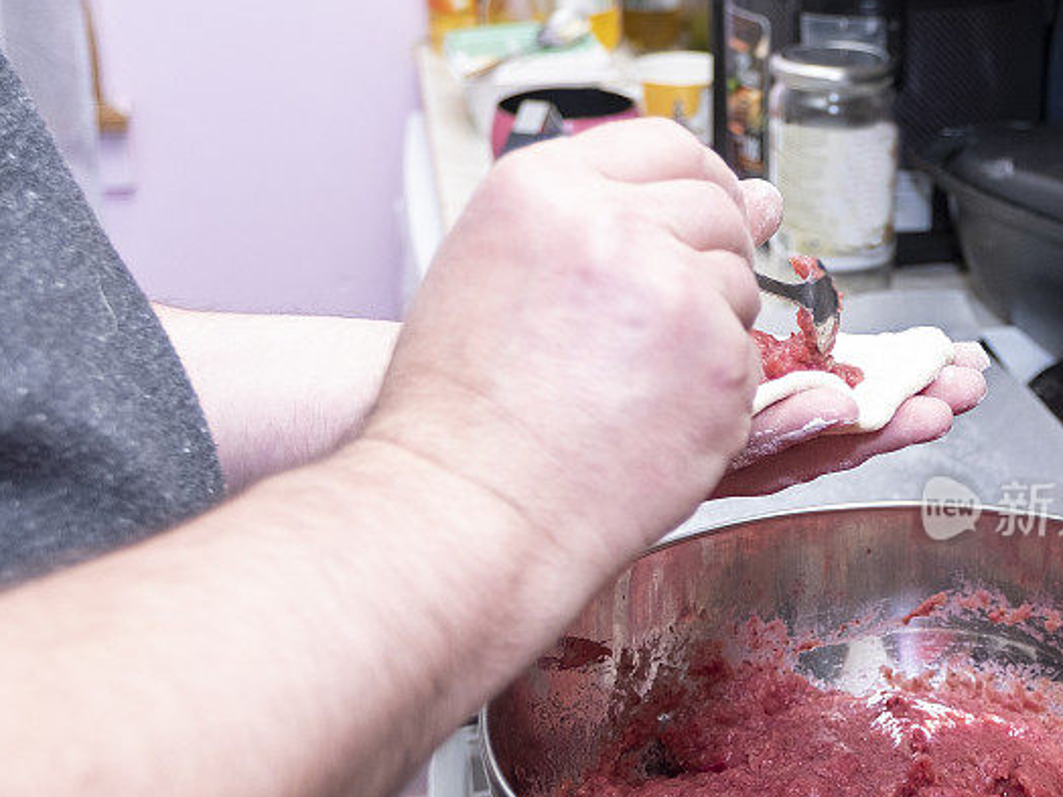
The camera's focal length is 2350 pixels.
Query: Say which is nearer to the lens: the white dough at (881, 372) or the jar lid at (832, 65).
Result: The white dough, I think.
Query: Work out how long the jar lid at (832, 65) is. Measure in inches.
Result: I'd say 3.1 inches.
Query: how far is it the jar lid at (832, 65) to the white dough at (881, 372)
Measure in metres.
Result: Around 0.470 metres, point to point.
